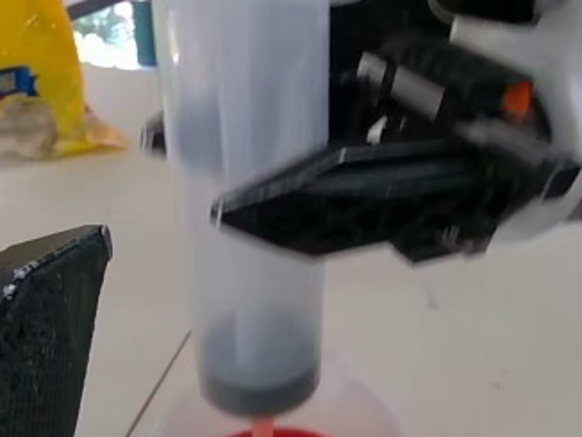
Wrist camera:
1. Depth to pixel (x=568, y=81), please. Report lengths in mm. Just the number.
205
2. Between pixel (x=36, y=371) and pixel (x=486, y=102), how far is it in mm? Just the number.
147
3. Find the real distance, not the image one, between pixel (x=366, y=79) and pixel (x=568, y=81). Report lengths in mm. Just the number.
59
